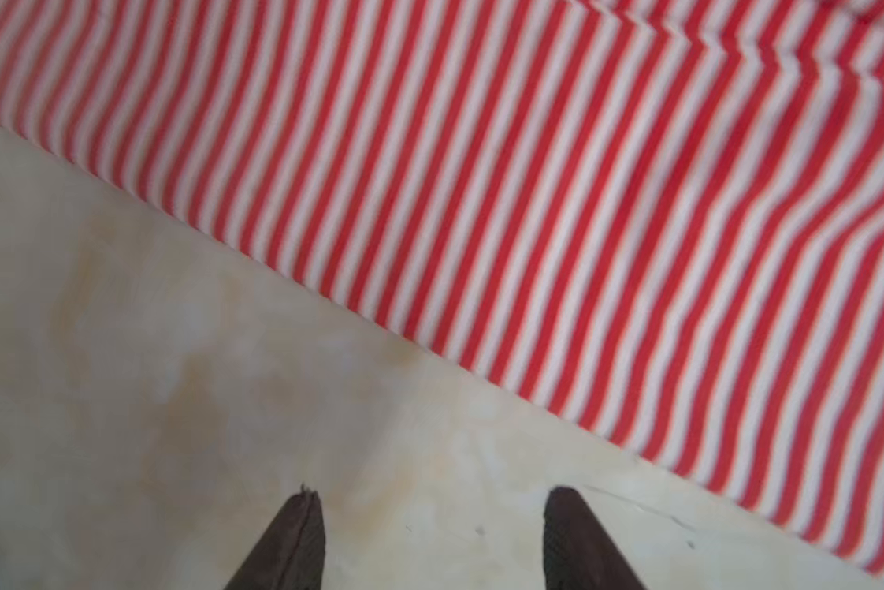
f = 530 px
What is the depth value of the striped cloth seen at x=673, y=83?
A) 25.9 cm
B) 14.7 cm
B) 14.7 cm
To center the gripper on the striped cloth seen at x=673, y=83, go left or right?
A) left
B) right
B) right
